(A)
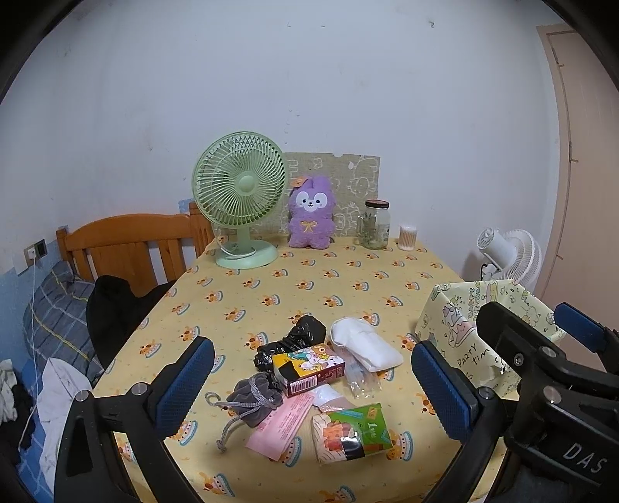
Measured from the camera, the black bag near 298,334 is 304 mm away.
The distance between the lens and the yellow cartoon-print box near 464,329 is 219 mm.
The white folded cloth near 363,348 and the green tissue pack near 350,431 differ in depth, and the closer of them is the green tissue pack.
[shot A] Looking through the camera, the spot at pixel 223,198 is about 445 mm away.
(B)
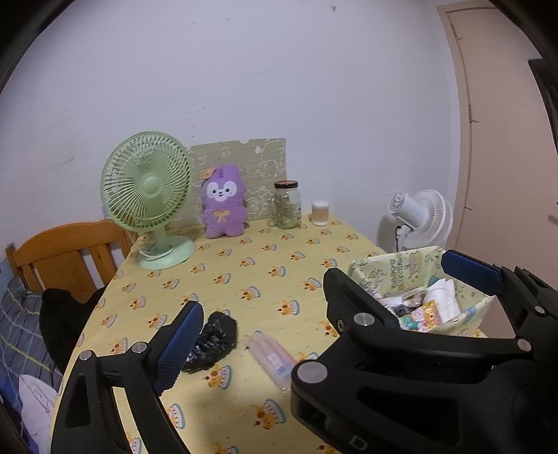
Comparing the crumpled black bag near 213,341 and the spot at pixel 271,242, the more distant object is the spot at pixel 271,242.
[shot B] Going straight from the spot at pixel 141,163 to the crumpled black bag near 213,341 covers 354 mm.
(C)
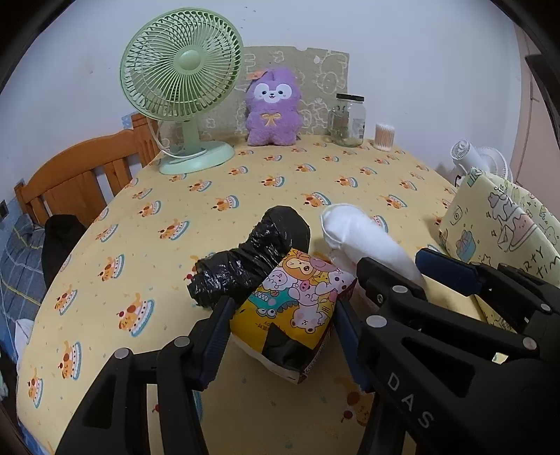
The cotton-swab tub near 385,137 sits 474 mm from the camera.
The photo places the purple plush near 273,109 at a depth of 427 mm.
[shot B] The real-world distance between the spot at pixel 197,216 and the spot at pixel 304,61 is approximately 665 mm.
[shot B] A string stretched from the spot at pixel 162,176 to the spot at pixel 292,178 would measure 453 mm.
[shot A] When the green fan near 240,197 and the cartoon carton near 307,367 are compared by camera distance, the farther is the green fan.
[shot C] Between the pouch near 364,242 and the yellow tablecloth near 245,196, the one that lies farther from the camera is the yellow tablecloth.
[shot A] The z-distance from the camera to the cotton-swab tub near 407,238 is 681 mm.
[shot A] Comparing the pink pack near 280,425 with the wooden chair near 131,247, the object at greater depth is the wooden chair.
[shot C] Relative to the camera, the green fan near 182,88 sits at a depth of 240 mm.
